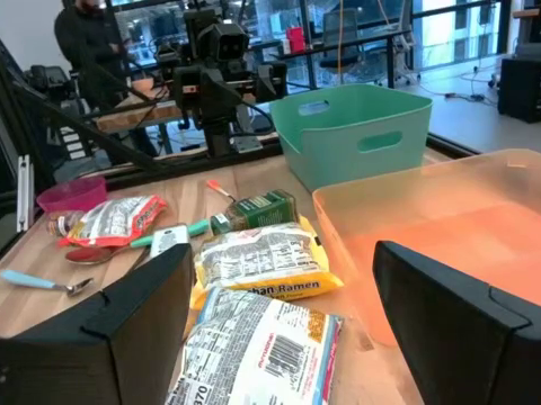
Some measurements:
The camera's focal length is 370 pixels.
The scene depth at the surface at column 532, row 140 is 112.1 inches.
Relative to the camera, the surface at column 176, row 192 is deeper than the surface at column 401, row 136 by 8.2 inches.
The camera sees the surface at column 348, row 92 at a depth of 26.4 inches.
Seen from the camera, the surface at column 310, row 281 lies at a depth of 13.6 inches.
The surface at column 348, row 92 and the surface at column 176, row 192 sit about 14.3 inches from each other.
Taking depth into account, the surface at column 310, row 281 and the surface at column 532, row 140 are 126.8 inches apart.
